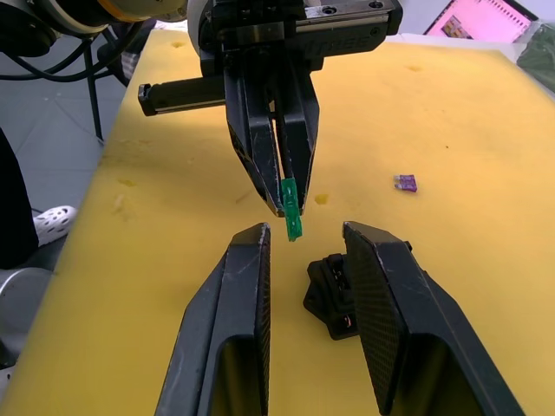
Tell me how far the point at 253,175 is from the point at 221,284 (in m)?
0.060

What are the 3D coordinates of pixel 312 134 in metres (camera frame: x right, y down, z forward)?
(0.013, -0.026, 0.127)

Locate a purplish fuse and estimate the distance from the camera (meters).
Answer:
(406,182), 0.287 meters

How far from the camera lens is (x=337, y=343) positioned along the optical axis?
0.195 metres

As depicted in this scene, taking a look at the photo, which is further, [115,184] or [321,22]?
[115,184]

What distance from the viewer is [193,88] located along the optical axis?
15.9cm

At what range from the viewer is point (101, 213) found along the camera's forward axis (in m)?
0.237

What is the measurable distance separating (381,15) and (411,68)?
0.326 metres

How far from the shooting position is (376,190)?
0.915ft

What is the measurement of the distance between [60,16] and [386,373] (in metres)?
0.289

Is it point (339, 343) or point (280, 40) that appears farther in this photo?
point (339, 343)

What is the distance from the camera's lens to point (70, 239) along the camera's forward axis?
0.222 meters

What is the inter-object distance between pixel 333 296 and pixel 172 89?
0.140 meters

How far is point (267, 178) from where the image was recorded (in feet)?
0.384

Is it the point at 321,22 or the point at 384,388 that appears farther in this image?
the point at 321,22

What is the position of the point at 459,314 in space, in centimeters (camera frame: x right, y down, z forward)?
(3.4, 2.1, 6.3)

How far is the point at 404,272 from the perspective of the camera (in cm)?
7.0

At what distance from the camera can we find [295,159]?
4.77 inches
